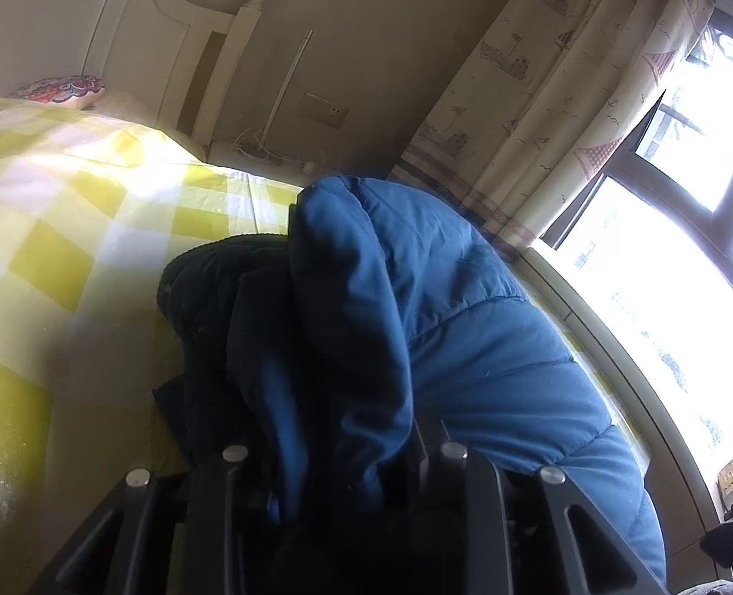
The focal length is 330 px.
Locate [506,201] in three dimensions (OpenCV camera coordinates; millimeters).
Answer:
(346, -236, 742)

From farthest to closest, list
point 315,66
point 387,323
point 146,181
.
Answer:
1. point 315,66
2. point 146,181
3. point 387,323

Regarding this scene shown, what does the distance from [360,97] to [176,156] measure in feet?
2.98

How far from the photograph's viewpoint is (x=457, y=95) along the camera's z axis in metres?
0.90

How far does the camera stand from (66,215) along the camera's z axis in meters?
0.16

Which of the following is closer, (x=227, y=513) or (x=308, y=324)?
(x=227, y=513)

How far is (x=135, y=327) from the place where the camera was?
168mm

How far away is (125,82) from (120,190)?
0.85 meters

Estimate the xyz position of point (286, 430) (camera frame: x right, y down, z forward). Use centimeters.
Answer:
(-2.0, 3.4, 7.9)

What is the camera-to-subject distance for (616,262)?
912 millimetres

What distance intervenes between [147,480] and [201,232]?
0.863ft

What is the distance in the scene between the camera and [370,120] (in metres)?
1.13

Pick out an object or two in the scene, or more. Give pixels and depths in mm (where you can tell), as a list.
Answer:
- curtain (560, 91): 652 mm
- blue shell (452, 332)

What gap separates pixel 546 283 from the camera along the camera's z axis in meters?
0.73

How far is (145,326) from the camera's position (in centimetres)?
17.2

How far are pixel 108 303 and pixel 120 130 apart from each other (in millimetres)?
269

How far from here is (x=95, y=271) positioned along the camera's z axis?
6.81 inches

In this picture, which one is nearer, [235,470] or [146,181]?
[235,470]
